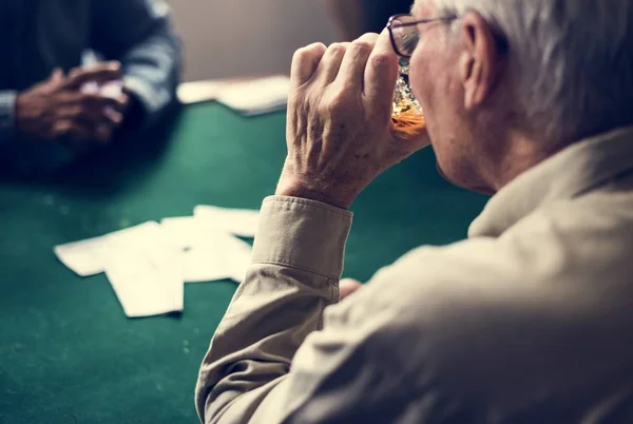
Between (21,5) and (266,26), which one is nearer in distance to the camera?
(21,5)

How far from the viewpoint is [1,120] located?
1914 millimetres

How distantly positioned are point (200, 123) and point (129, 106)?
20 centimetres

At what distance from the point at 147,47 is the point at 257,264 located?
5.23ft

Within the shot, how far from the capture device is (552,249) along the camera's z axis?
666mm

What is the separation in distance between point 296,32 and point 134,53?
1705 mm

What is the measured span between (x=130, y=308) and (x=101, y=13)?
4.62ft

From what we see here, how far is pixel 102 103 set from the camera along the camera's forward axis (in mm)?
1992

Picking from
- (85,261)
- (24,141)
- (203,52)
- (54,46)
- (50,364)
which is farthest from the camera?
(203,52)

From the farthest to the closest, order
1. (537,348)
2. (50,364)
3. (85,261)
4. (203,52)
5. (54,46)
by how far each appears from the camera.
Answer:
(203,52)
(54,46)
(85,261)
(50,364)
(537,348)

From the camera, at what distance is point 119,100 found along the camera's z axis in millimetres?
2035

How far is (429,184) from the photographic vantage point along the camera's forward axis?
1.75 m

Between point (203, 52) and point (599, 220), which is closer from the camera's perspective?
point (599, 220)

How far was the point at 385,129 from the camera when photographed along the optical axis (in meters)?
1.03

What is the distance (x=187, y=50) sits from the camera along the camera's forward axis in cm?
367

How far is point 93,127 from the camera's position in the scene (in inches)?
76.4

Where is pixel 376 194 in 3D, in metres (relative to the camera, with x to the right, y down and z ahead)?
(0.13, -0.04, 1.70)

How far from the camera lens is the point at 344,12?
3088 millimetres

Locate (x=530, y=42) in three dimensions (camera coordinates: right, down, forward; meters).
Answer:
(0.19, -0.15, 0.71)

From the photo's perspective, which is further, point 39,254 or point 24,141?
point 24,141

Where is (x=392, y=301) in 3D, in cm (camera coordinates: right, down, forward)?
(7, 8, 66)

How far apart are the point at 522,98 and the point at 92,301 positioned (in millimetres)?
849

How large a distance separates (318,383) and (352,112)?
0.41 m
